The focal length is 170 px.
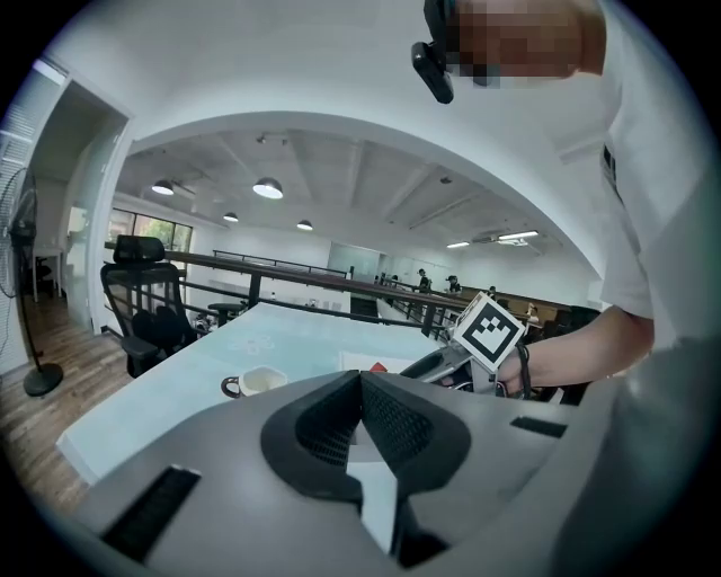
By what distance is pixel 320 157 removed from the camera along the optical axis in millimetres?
3316

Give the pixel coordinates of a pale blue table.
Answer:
(213, 356)

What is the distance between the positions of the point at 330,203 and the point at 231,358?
6180mm

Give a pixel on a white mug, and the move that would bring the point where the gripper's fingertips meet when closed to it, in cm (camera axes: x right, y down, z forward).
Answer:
[254, 383], offset (-21.6, 13.7, 16.8)

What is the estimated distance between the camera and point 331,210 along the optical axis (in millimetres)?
5689

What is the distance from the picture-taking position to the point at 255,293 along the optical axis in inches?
41.81

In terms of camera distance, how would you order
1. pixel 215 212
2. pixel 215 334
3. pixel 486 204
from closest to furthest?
pixel 215 334 < pixel 486 204 < pixel 215 212

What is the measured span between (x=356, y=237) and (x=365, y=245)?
42.8 cm

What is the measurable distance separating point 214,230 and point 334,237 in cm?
488.2

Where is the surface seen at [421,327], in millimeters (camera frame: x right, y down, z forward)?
(489, 311, 1267)

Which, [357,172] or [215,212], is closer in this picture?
[357,172]

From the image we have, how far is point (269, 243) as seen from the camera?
5941 mm

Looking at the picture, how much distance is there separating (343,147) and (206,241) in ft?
19.650

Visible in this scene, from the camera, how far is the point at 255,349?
480 millimetres

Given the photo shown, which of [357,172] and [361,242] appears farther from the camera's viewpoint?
[361,242]

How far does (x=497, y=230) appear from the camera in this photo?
166.49 inches

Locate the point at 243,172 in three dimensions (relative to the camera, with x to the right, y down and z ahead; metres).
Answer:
(-3.343, -3.330, 3.798)

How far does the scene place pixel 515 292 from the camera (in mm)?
4007

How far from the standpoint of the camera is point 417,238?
5979 mm
